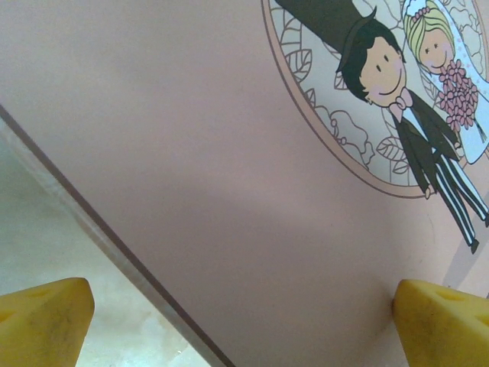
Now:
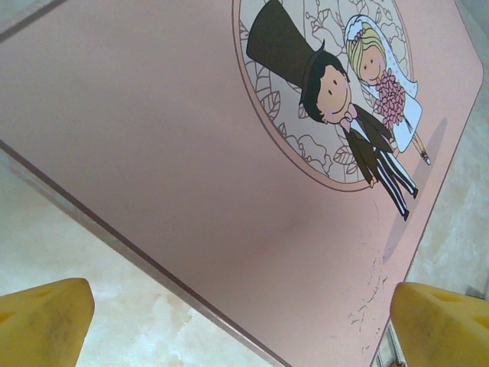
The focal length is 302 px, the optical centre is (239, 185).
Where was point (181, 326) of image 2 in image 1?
[174, 354]
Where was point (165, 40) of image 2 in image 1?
out of view
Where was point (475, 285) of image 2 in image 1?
out of view
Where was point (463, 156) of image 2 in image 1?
out of view
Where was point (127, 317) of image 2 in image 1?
[108, 338]
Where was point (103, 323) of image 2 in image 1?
hidden
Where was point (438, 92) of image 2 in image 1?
out of view
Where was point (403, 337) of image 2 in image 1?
on the gripper
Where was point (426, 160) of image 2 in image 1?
out of view
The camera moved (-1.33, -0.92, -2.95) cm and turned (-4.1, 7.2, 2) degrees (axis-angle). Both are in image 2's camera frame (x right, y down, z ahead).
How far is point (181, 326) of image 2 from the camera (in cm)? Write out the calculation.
Same point in image 1: (174, 354)
Lens distortion: small
Corrected for the turn = (174, 354) rotated by (4.1, -7.2, -2) degrees = (142, 335)
Shift in x = 142 - 181 = -39 px
Pixels from centre = 142 - 239 = -97 px
Depth = (focal length * move right - pixels from centre * move ahead) / shift = (302 * (-1.33) - (-97) * (-2.95)) / (-39) = (-401.66 - 286.15) / (-39) = -687.81 / (-39) = 17.6 cm
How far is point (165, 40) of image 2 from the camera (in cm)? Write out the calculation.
Same point in image 1: out of view, so can't triangulate
Estimated depth ≈ 8.9 cm
